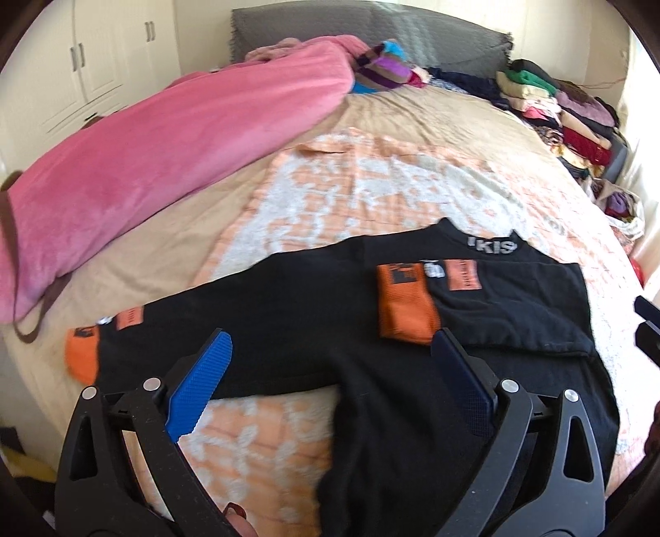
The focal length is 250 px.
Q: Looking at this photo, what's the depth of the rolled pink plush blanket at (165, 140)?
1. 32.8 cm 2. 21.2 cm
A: 1
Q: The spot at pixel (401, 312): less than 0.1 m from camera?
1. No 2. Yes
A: 1
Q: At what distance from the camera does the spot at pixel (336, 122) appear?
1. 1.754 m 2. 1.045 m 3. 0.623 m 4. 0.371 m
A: 3
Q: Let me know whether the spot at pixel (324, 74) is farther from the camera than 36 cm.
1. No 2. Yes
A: 2
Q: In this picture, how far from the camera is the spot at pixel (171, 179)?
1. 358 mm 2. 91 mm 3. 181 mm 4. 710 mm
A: 1
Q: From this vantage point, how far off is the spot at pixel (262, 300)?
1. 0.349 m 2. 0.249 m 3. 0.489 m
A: 2
